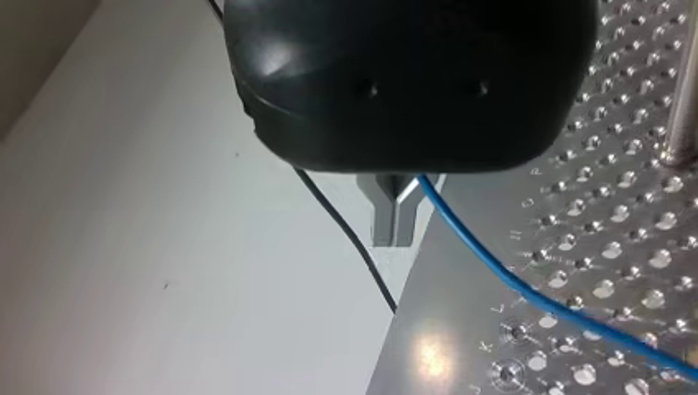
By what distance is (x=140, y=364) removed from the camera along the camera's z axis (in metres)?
1.25

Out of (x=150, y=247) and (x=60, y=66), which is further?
(x=60, y=66)

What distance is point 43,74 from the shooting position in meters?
2.09

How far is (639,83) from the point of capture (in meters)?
0.28

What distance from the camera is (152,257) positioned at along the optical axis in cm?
137.7

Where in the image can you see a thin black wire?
(349, 234)

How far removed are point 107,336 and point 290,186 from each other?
24.39 inches

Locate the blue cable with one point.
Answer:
[494, 272]

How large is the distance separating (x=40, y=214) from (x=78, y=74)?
0.67 metres

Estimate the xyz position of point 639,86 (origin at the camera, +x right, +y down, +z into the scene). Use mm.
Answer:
(156, -69, 275)

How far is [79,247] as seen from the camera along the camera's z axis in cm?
150.8

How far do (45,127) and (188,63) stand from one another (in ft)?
2.15

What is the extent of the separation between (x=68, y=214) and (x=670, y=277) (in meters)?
1.74

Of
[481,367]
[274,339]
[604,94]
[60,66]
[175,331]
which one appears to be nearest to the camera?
[481,367]

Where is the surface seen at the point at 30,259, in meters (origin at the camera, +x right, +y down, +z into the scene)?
(-1.019, 0.145, 1.577)

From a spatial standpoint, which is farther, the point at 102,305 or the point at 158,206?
the point at 158,206

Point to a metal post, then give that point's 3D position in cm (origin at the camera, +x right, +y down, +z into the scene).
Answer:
(679, 124), at (14.8, -4.0, 22.8)

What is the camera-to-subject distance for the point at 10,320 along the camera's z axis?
1483mm

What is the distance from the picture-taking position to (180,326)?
49.09 inches

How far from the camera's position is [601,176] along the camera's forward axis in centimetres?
25.8
